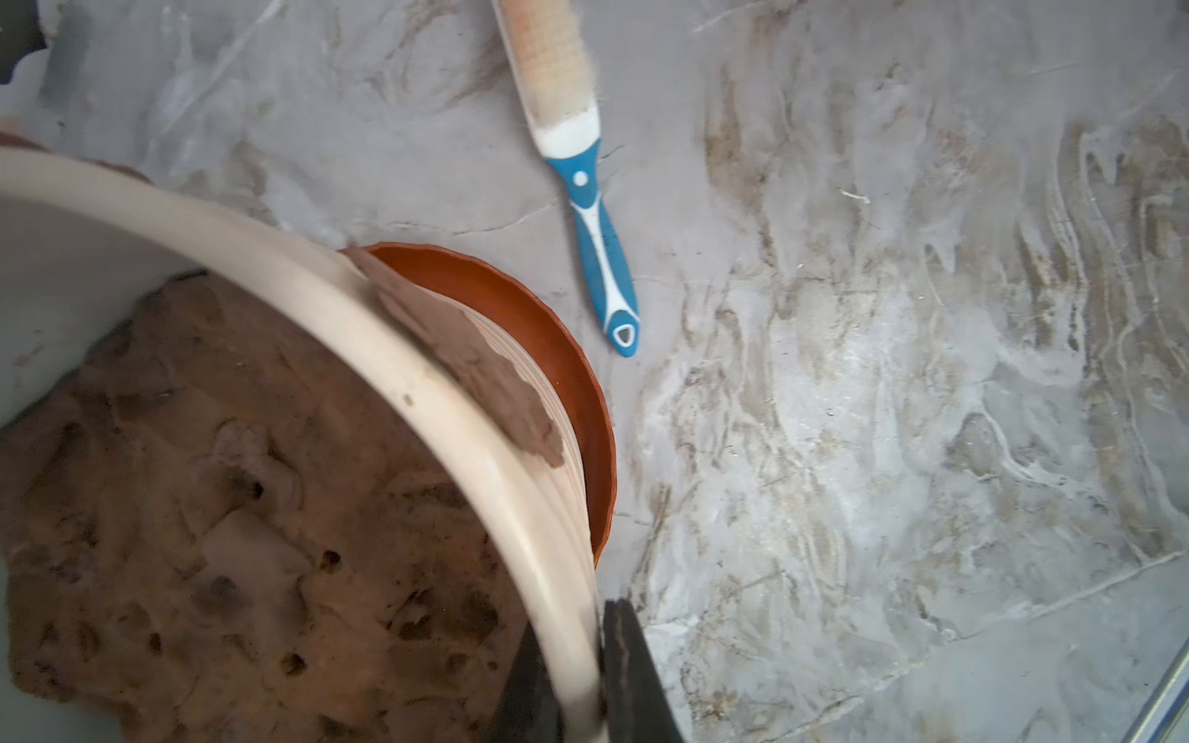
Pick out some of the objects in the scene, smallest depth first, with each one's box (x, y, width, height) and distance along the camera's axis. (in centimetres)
1. brown clay: [0, 276, 525, 466], 13.2 cm
2. blue white brush: [493, 0, 147, 357], 19.2 cm

